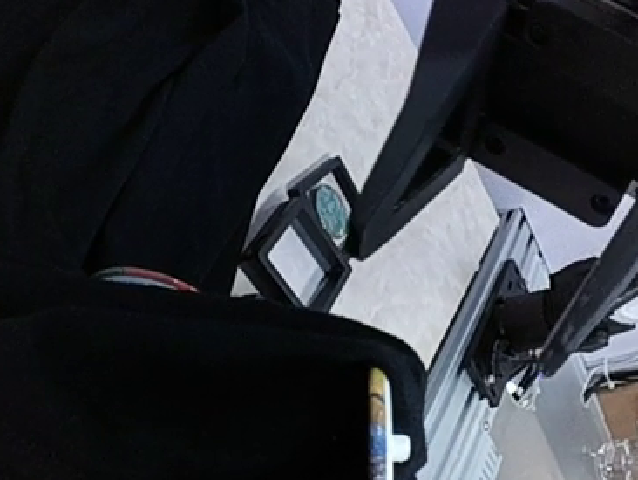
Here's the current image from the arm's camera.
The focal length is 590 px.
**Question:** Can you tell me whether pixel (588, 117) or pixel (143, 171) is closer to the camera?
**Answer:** pixel (588, 117)

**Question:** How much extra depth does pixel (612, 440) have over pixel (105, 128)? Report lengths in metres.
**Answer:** roughly 0.550 metres

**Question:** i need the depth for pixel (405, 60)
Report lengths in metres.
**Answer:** roughly 0.647 metres

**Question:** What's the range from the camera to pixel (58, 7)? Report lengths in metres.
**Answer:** roughly 0.311 metres

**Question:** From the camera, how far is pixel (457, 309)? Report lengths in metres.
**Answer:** roughly 0.594 metres

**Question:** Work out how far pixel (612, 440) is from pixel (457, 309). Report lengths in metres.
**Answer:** roughly 0.501 metres

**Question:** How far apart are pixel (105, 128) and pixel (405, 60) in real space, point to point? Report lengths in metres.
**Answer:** roughly 0.413 metres

